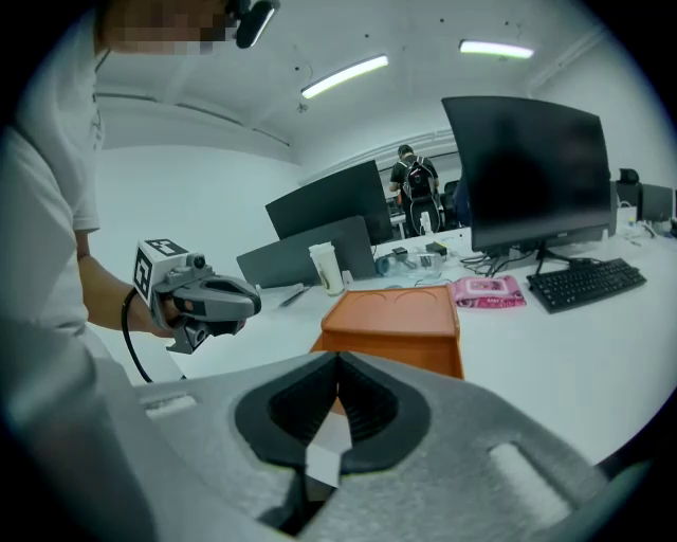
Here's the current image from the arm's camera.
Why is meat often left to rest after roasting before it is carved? Resting helps the meat hold on to its juices when it is cut.
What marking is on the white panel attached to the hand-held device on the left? It has a black-and-white square pattern, like a fiducial marker.
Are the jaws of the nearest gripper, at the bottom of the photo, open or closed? Mostly closed, gripping something
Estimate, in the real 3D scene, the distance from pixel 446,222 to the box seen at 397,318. 8.3 feet
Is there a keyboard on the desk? Yes, on the right
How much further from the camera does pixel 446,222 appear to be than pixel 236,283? 6.3 feet
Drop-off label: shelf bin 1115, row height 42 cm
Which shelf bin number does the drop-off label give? The label gives shelf bin 1115.
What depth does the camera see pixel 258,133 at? 7.8 feet
